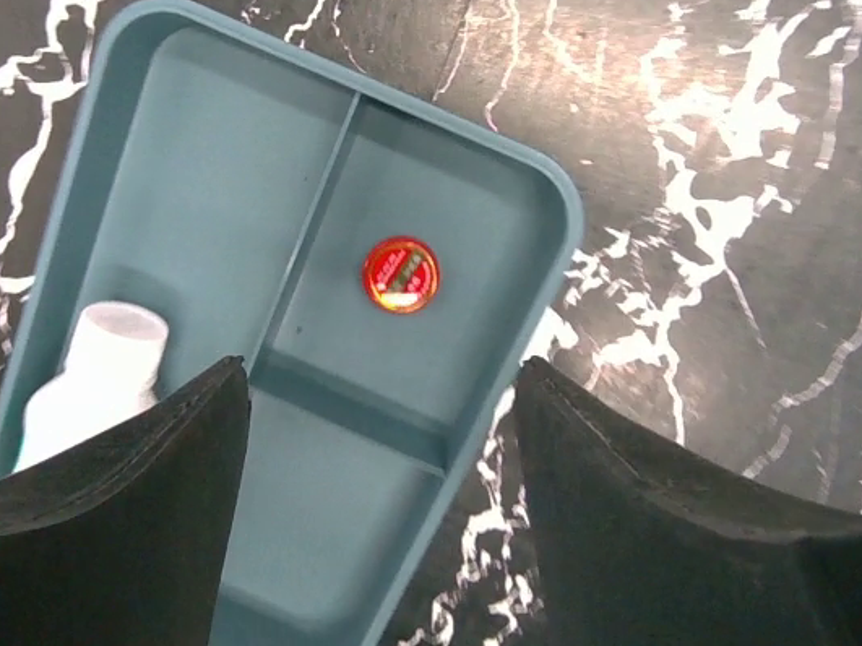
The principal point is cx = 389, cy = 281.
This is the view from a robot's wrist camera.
Give the bottle's location relative to the fingertip point as (x, y, z) in cm; axes follow the camera with x right, y down, z forward. Answer: (-9.5, 1.9, 8.4)
